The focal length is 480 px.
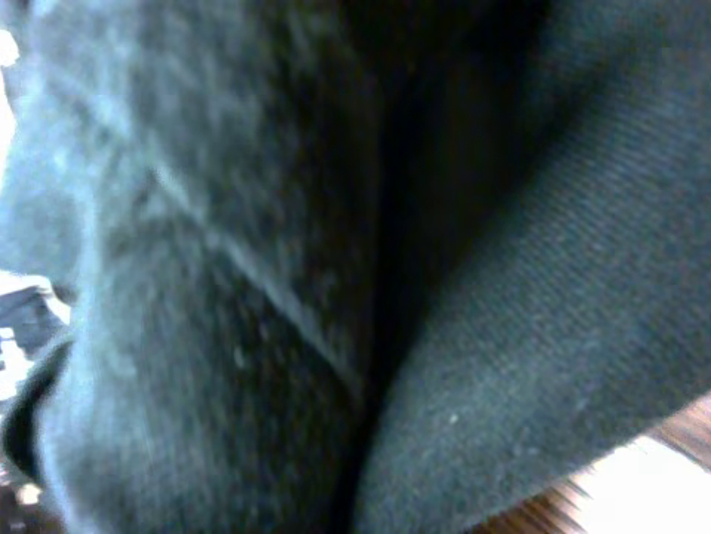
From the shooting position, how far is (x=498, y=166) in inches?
2.94

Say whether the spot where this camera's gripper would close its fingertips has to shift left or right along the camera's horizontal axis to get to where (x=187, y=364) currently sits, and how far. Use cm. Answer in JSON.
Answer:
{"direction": "left", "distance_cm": 1.7}

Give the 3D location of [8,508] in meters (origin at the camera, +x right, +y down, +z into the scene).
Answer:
(-0.271, 0.188, 0.356)

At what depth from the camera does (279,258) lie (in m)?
0.067

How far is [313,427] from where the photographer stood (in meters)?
0.070

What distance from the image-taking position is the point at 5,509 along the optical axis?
35.3 centimetres

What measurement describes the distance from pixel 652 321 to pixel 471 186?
30mm

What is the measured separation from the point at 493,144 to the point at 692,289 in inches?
1.30

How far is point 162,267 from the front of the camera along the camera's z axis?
0.220ft

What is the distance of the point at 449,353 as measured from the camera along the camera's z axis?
70 mm

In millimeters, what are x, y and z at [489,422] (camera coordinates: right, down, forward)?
(18, 21, 66)

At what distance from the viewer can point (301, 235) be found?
67mm

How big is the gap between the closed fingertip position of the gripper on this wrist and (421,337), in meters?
0.036

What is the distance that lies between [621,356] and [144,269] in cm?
6.6

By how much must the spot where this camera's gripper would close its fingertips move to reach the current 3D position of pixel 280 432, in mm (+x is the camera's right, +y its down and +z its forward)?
(-5, -11, -27)

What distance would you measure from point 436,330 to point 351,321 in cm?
1.3

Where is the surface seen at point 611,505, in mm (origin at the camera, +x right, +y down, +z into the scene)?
(49, 45, 94)

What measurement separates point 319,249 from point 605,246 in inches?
1.52

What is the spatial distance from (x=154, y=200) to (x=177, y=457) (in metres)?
0.037

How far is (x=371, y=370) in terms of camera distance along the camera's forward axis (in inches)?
2.96

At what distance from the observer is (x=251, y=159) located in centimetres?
6.5
